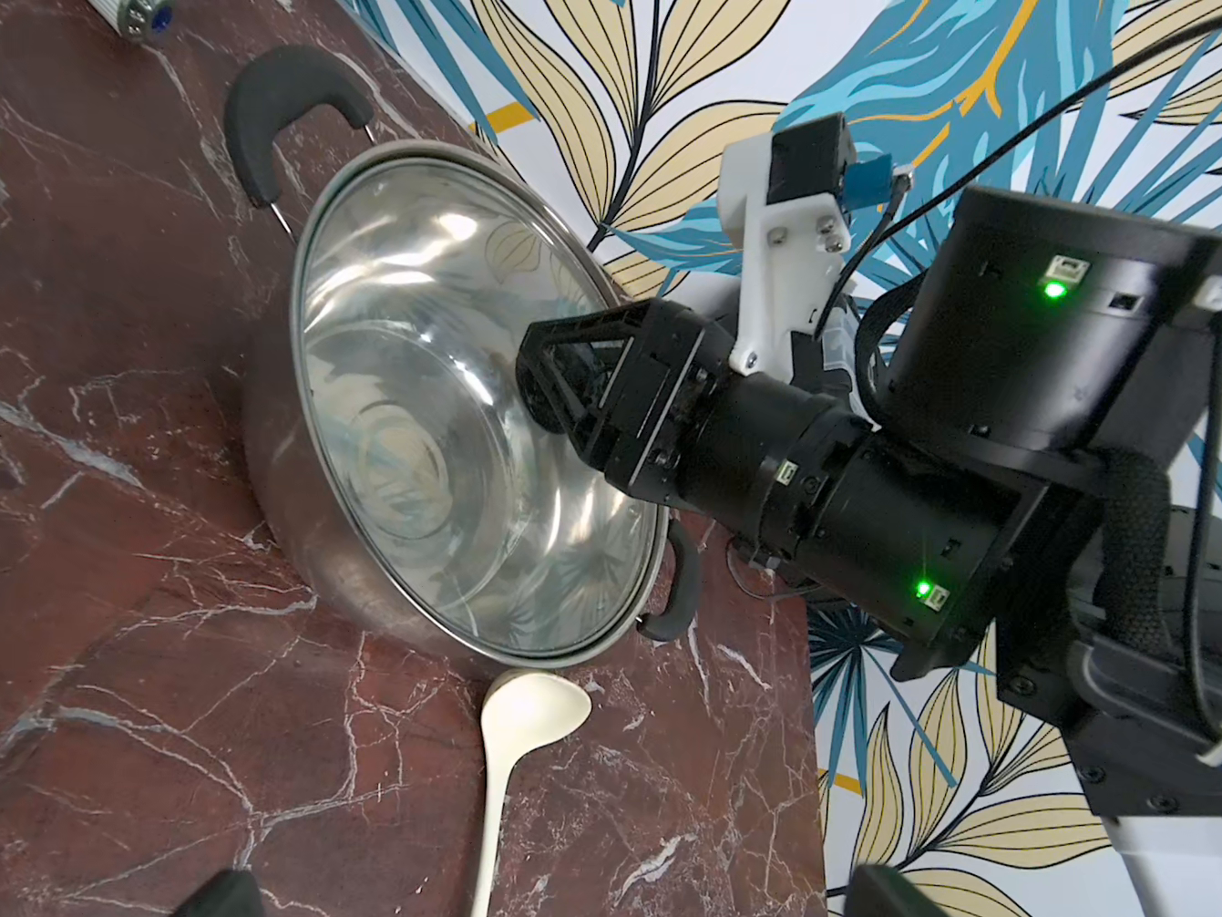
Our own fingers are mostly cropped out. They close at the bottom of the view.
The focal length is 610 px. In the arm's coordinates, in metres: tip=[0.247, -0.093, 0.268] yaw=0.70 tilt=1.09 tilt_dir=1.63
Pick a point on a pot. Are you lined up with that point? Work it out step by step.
Pot: at (272, 511)
Going straight down, the gripper lands at: (89, 813)
Gap right in the picture ~ 0.035 m
Gap up in the picture ~ 0.122 m
Picture right, in the arm's axes = (cos(yaw), sin(yaw)) = (cos(0.70), sin(0.70)) = (0.765, 0.644)
Picture up, in the arm's axes = (-sin(yaw), cos(yaw)) = (-0.644, 0.765)
Move = gap right * picture right + gap up * picture up = 0.035 * (0.765, 0.644) + 0.122 * (-0.644, 0.765) = (-0.052, 0.116) m
New position = tip + move = (0.247, -0.093) + (-0.052, 0.116) = (0.195, 0.023) m
Distance to move = sqrt((-0.052)**2 + 0.116**2) = 0.127 m
Lined up (within 0.02 m)? 0.127 >= 0.02, so no
